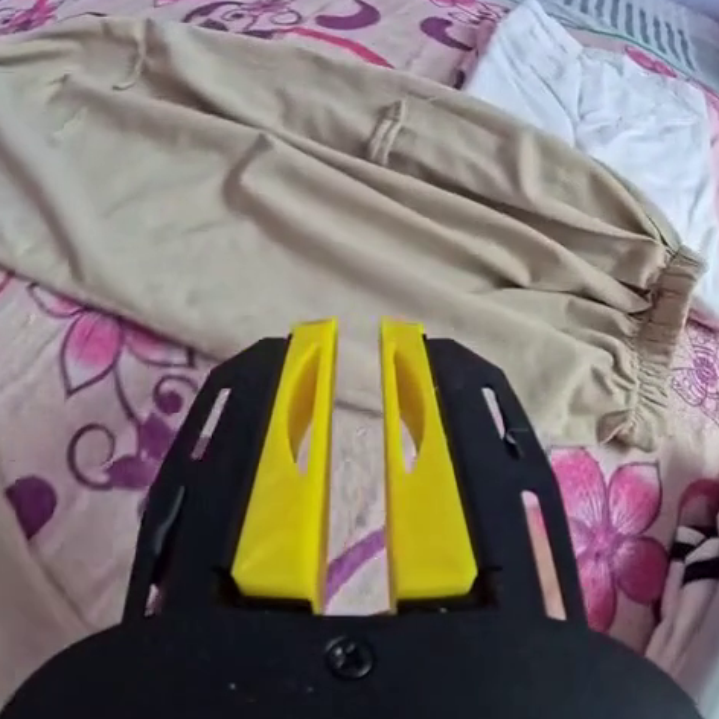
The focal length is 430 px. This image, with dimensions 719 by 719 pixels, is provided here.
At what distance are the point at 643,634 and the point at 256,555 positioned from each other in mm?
281

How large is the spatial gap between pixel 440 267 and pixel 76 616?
31.0 cm

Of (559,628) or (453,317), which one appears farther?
(453,317)

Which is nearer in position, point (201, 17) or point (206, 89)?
point (206, 89)

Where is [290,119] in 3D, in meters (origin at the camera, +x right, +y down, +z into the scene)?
(-0.057, -0.194, 0.314)

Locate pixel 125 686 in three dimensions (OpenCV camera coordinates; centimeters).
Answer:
(-3.0, 4.3, 4.2)

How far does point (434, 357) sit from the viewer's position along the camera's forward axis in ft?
0.34

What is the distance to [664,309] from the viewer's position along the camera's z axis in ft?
0.82

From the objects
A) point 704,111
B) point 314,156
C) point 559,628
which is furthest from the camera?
point 704,111

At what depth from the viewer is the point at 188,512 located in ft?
0.23

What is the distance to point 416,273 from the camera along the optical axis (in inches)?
10.95

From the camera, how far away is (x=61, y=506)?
21.3 cm

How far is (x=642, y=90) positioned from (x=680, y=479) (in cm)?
43.9

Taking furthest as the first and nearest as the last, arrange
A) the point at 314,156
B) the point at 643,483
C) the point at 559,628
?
the point at 314,156
the point at 643,483
the point at 559,628

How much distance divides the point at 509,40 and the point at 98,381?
0.52 meters

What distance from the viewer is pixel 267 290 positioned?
282 mm

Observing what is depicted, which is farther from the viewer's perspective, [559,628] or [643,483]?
[643,483]

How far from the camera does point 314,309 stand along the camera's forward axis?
0.28 metres

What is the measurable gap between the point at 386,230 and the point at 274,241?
0.08 metres

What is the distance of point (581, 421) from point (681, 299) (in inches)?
4.31

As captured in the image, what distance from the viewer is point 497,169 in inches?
10.61

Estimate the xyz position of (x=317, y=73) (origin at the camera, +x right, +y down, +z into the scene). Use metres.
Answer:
(-0.036, -0.240, 0.313)

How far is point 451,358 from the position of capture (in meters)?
0.10
